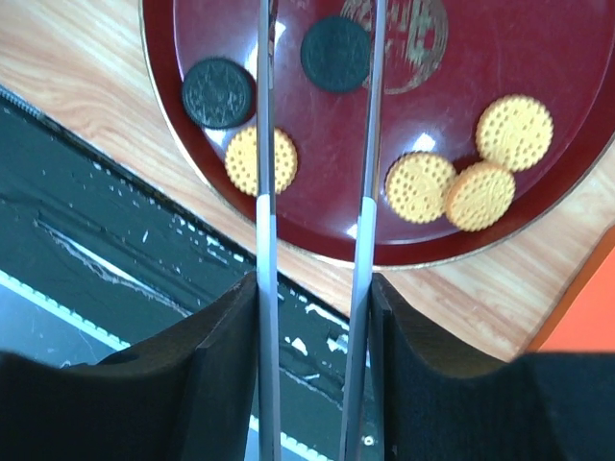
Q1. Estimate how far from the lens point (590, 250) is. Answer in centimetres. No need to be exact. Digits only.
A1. 29

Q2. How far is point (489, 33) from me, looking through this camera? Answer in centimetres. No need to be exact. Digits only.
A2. 25

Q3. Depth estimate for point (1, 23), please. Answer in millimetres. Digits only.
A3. 282

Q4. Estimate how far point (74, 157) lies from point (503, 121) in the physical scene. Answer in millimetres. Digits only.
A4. 296

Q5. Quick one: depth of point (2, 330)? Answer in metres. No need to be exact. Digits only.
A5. 0.35

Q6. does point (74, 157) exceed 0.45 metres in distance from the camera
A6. no

